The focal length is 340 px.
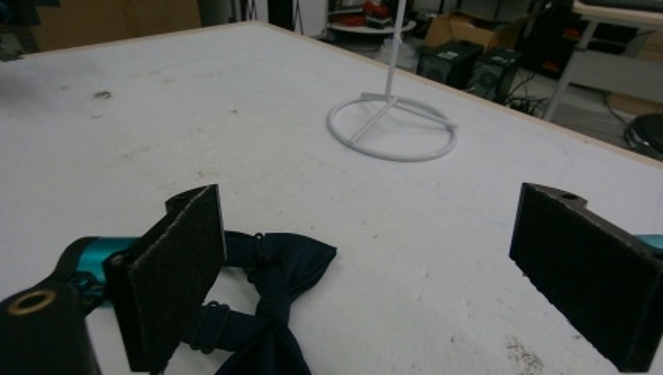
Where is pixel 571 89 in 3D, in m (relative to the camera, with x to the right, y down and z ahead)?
(1.717, -0.694, 2.409)

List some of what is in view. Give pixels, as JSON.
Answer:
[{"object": "dark bow tie", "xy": [266, 311]}]

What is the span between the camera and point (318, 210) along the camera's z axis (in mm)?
256

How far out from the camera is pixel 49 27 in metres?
1.494

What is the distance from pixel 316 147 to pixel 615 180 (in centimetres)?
27.8

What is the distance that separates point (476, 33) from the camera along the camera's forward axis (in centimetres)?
233.8

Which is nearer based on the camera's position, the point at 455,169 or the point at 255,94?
the point at 455,169

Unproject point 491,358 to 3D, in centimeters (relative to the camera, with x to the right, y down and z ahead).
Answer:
(8.3, 8.9, 17.5)

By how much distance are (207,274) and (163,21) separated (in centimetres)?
210.7

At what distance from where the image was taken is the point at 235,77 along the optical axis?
17.73 inches

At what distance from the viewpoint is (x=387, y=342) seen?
178 millimetres

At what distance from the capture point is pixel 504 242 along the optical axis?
241mm

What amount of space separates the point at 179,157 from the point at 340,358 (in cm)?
22.0

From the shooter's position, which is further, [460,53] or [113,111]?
[460,53]

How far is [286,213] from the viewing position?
251 millimetres

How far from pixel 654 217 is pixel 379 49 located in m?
2.744

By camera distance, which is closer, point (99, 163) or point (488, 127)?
point (99, 163)

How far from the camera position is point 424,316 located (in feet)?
0.628
